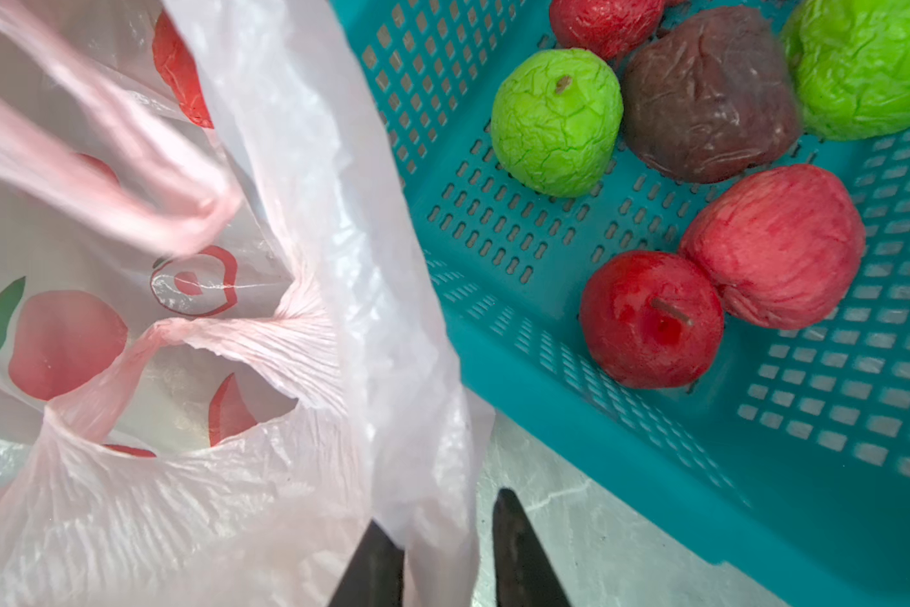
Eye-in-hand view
What's the left-right separation from the fingertips to the teal basket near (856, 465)?
(a) 14.6 cm to the left
(b) 14.6 cm to the right
(b) 14.6 cm to the right
from the fingertips, is the wrinkled red apple near (653, 314) under 10 cm away
(a) No
(b) Yes
(a) No
camera to the teal basket distance pls
(a) 15.7 cm
(b) 7.2 cm
(c) 1.5 cm
(d) 3.3 cm
(a) 15.7 cm
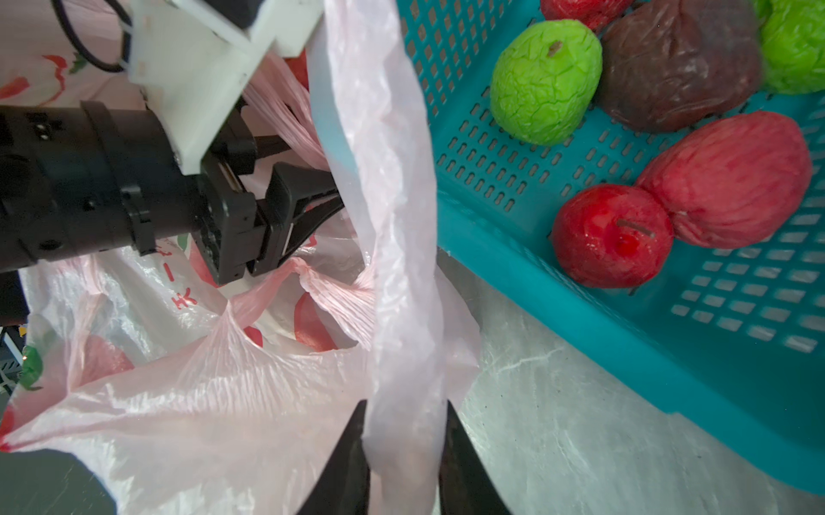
What's the left-right separation from the fingertips to the teal basket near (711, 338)?
(a) 17.0 cm to the right
(b) 17.0 cm to the left
(a) 17.0 cm to the right
from the fingertips, is the wrinkled red apple near (728, 183) under 40 cm away
(a) Yes
(b) No
(a) Yes
camera to the teal basket distance pls
(a) 16.0 cm
(b) 32.4 cm
(a) 16.0 cm
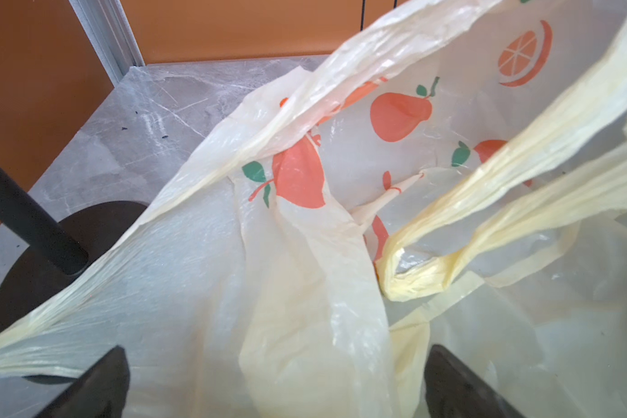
What's the left-right separation from the fingertips to the black stand near (69, 248)?
(a) 12.7 cm to the right
(b) 12.7 cm to the left
(b) 12.7 cm to the left
camera to the black stand near (69, 248) distance pls
(a) 6.7 cm
(b) 18.3 cm
(c) 4.1 cm
(d) 11.1 cm
(b) 18.3 cm
